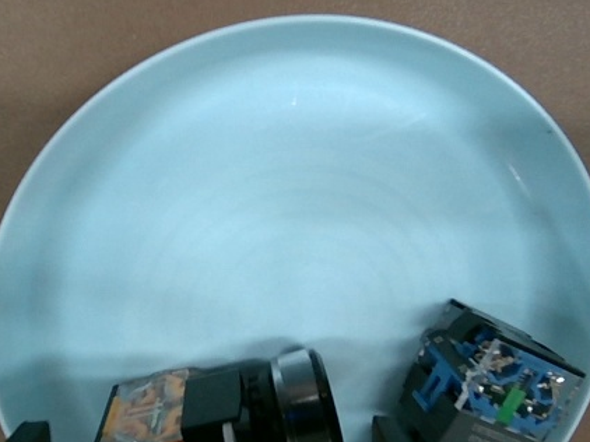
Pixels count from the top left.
(1) Please give distance of the pale blue plate at column 287, row 162 from the point at column 413, row 86. I need it in centimeters. Roughly is fine.
Solution: Estimated: 4 cm.
(2) The point at column 305, row 188 from the orange switch at column 210, row 435, distance? I need it in centimeters. Roughly is fine.
Solution: It's about 8 cm.
(3) Next, the distance between the point at column 250, row 203 and the point at column 297, row 65. I need it in centimeters. Roughly is fine.
Solution: Around 4 cm, point to point.
